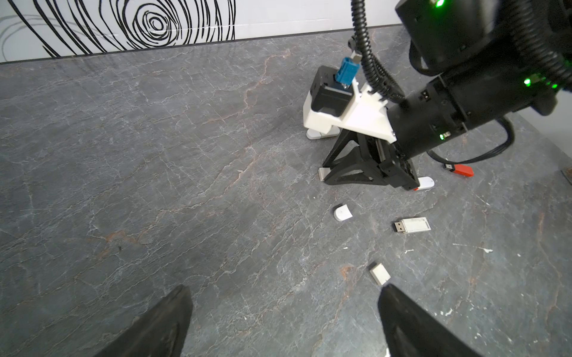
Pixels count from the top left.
farther one between point (123, 195) and point (116, 86) = point (116, 86)
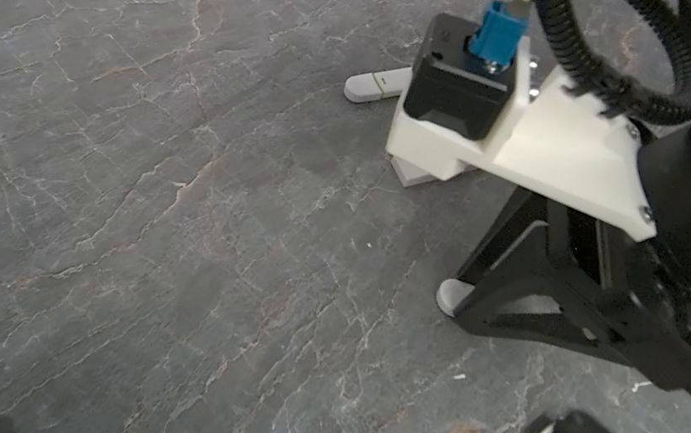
farther one between point (454, 100) and point (73, 298) = point (73, 298)
